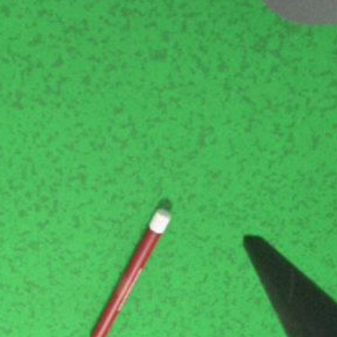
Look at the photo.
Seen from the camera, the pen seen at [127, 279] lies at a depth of 21.6 centimetres.
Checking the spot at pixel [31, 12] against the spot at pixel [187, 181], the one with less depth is the spot at pixel [31, 12].
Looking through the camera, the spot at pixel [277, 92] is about 19.5 centimetres away.
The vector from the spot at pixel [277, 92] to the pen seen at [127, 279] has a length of 13.8 centimetres.
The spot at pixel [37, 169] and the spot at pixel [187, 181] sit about 8.6 centimetres from each other.
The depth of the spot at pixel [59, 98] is 18.1 centimetres.
